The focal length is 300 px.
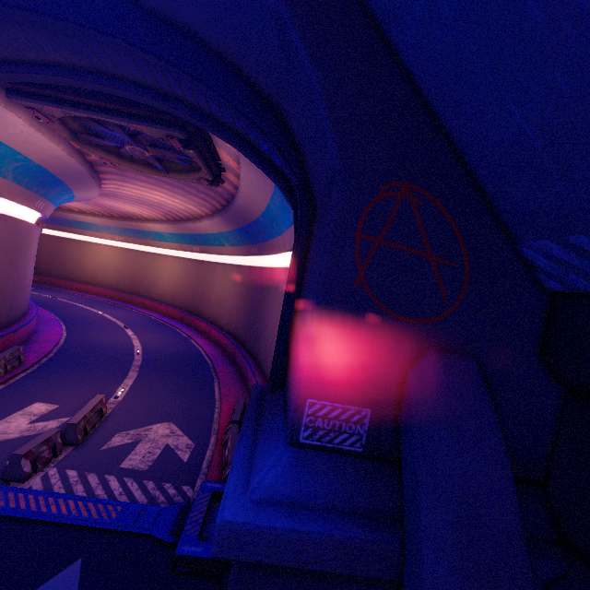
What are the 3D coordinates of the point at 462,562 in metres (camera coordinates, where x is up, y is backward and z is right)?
(-2.58, -2.84, 1.61)

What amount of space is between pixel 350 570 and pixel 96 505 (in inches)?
312

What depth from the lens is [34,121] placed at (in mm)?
11367

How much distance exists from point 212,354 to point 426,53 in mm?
23339

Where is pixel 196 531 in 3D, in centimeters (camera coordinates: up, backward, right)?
(-585, -729, -243)

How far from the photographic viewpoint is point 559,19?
2.29m

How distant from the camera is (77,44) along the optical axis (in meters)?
7.09

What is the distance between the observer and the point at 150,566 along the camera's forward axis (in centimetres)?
669

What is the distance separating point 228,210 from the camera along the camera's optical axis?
20094 mm

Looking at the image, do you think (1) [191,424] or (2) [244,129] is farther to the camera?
(1) [191,424]

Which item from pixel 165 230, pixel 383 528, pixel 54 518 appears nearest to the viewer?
pixel 383 528

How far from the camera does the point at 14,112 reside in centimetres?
1038

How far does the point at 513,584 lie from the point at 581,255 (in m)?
3.43

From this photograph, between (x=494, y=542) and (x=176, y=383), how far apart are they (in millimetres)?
16920

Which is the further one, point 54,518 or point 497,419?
point 54,518

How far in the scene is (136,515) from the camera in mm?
7852

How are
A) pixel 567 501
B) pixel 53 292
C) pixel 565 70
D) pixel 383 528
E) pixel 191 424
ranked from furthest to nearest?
1. pixel 53 292
2. pixel 191 424
3. pixel 567 501
4. pixel 383 528
5. pixel 565 70

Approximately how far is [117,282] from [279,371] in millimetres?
44591

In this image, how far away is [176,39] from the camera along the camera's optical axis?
20.2 feet

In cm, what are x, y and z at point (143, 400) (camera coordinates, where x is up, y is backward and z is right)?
(-515, -1441, -741)

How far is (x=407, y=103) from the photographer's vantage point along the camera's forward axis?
391cm

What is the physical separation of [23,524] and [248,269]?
1915 cm

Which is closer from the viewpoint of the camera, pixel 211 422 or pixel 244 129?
pixel 244 129
